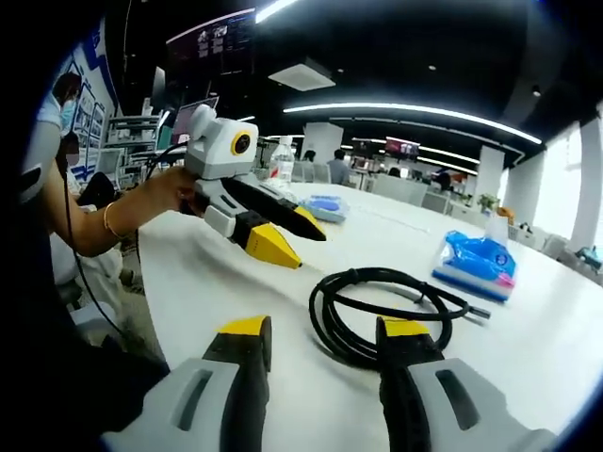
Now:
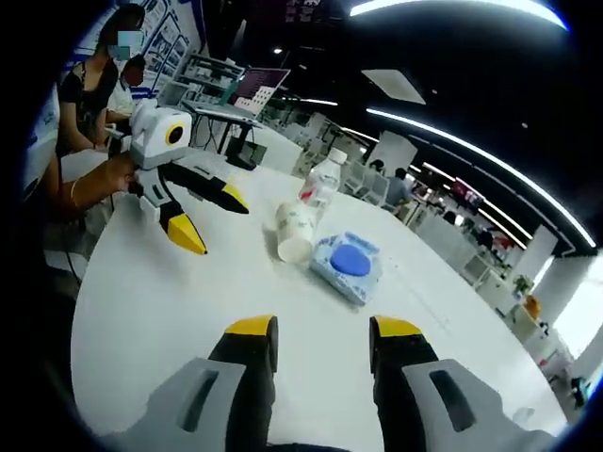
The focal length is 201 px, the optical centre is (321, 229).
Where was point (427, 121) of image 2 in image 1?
[342, 99]
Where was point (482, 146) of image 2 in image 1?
[400, 101]
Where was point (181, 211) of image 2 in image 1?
moved
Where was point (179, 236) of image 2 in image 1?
moved
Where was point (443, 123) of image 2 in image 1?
[357, 95]
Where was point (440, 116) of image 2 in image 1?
[353, 90]
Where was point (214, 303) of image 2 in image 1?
hidden
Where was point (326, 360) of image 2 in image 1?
[341, 259]
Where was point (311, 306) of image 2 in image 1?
hidden
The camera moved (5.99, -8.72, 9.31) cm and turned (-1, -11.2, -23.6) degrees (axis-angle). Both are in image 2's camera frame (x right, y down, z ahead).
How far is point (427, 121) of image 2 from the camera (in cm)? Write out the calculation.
Same point in image 1: (342, 99)
Lens distortion: too large to triangulate
Depth by eye ≈ 352.7 cm
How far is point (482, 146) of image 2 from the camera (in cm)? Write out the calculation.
Same point in image 1: (400, 101)
Lens distortion: too large to triangulate
Depth by eye ≈ 290.7 cm
